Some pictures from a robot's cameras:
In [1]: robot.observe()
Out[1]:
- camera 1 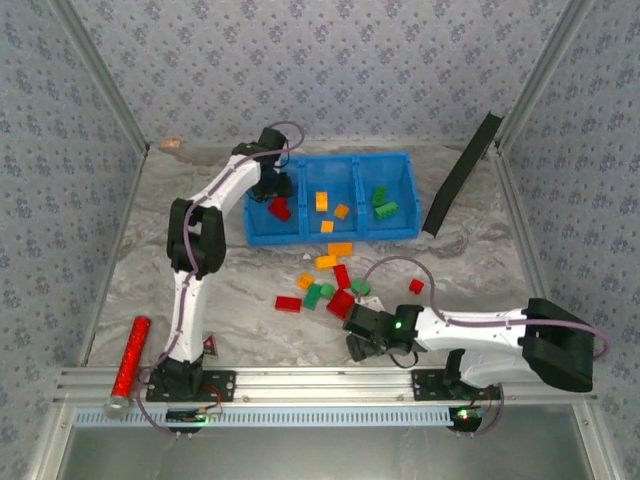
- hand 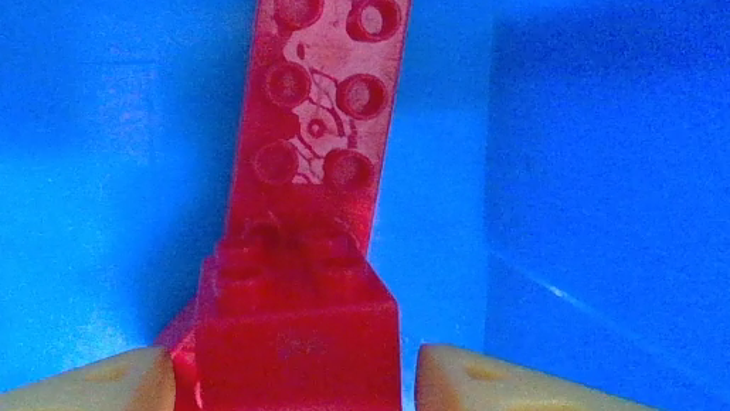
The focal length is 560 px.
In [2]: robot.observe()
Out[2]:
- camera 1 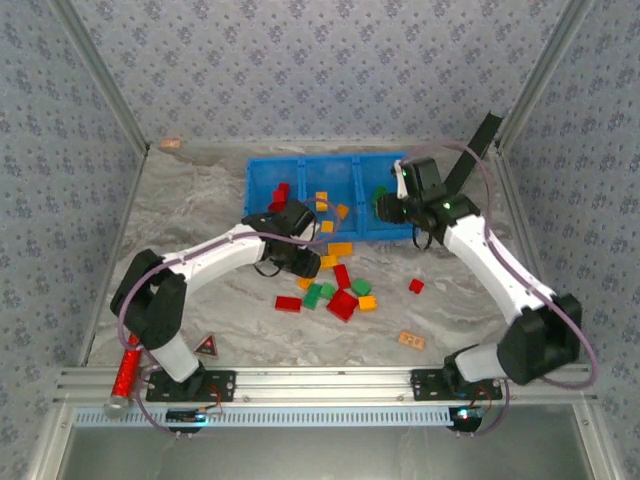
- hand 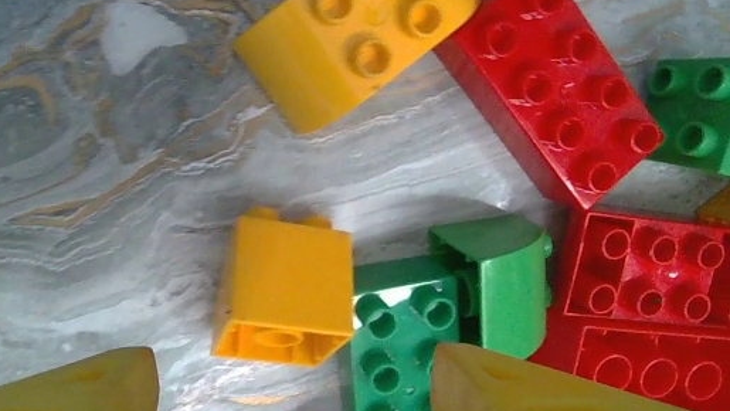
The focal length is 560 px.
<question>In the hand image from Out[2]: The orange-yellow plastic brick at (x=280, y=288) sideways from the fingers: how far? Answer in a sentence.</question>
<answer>The off-center distance of the orange-yellow plastic brick at (x=280, y=288) from the gripper centerline is 3mm left.</answer>
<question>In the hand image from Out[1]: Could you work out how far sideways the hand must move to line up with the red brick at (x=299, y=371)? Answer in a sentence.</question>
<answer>Taken left-right from the claw, the red brick at (x=299, y=371) is located 1mm right.</answer>
